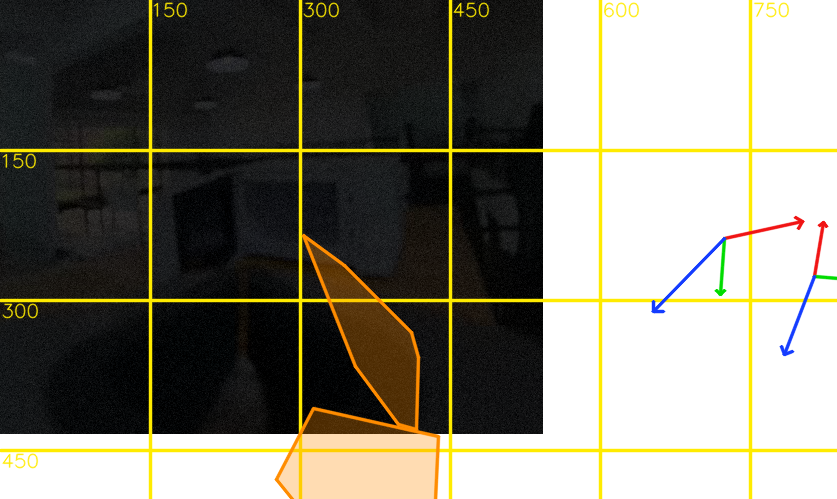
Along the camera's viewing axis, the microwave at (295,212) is 0.84 m out.
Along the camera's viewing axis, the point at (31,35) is 2.21 m out.
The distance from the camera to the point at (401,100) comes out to 5.41 m.
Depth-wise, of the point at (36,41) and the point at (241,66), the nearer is the point at (36,41).
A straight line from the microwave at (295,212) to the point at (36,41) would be 3.41 m long.
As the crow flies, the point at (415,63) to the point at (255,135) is 3.46 m.
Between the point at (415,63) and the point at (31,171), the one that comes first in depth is the point at (31,171).
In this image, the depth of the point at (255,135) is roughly 6.28 m.
